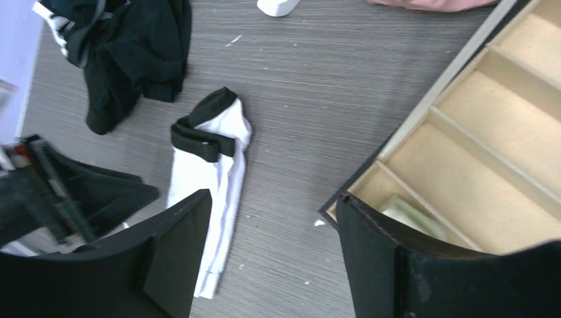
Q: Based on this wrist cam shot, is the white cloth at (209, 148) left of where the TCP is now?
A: Yes
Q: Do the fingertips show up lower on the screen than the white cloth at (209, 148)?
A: Yes
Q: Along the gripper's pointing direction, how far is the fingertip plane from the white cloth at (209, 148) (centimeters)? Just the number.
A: 12.7
